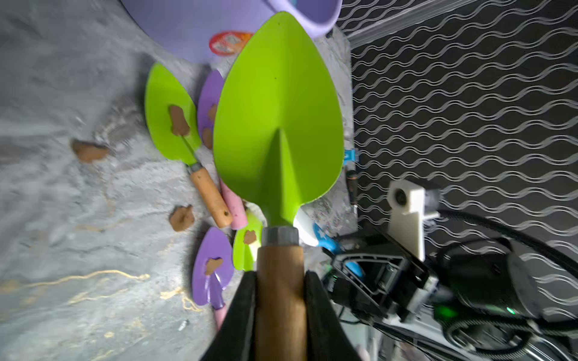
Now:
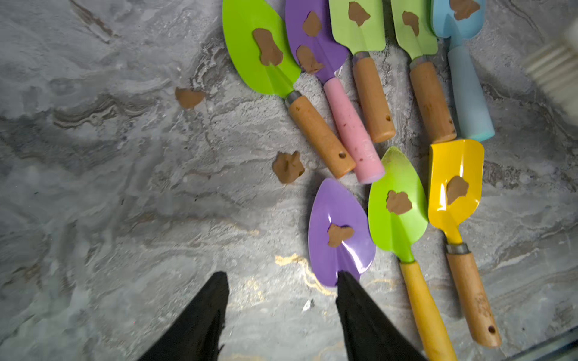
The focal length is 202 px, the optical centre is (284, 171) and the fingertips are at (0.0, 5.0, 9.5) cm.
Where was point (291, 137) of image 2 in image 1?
[187, 194]
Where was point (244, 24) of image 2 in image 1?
[162, 97]
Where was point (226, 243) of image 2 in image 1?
[114, 293]
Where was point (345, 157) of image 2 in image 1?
[227, 215]
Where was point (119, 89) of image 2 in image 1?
out of view
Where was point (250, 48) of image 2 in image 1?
[165, 119]
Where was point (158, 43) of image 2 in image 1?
[53, 85]
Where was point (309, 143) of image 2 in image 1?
[201, 199]
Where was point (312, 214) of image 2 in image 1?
[198, 252]
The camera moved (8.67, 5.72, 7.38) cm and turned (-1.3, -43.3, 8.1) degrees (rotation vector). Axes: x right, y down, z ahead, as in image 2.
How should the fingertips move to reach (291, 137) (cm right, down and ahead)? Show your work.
In image 1: (187, 194)
Lens distortion: small
Corrected for the turn = (187, 194) rotated by (1.3, 43.3, -8.1) degrees = (352, 190)
Disparity in x = 352 - 291 = 61 px
Pixels from centre = 352 - 284 = 68 px
Depth = (focal length * move right - pixels from centre * move ahead) / disparity = (202 * 8.67 - 68 * 7.38) / 61 = (1751.34 - 501.84) / 61 = 1249.5 / 61 = 20.5 cm
Right of the camera ≈ 0.7 cm
Down from the camera ≈ -3.2 cm
Offset = (right, down, depth) - fingertips = (0.7, -3.2, 20.5) - (0.0, 5.0, 9.5) = (0.7, -8.2, 11.0) cm
Between the fingers? no
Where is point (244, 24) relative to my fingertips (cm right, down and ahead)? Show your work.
In image 1: (162, 97)
Lens distortion: small
Corrected for the turn = (162, 97) rotated by (1.3, 43.3, -8.1) degrees = (319, 108)
Disparity in y = 108 - 24 = 84 px
Pixels from centre = 108 - 171 = -63 px
Depth = (focal length * move down - pixels from centre * move ahead) / disparity = (202 * 5.72 - (-63) * 7.38) / 84 = (1155.44 - (-464.94)) / 84 = 1620.38 / 84 = 19.3 cm
Right of the camera ≈ -3.9 cm
Down from the camera ≈ -13.1 cm
Offset = (right, down, depth) - fingertips = (-3.9, -13.1, 19.3) - (0.0, 5.0, 9.5) = (-3.9, -18.1, 9.8) cm
Between the fingers? no
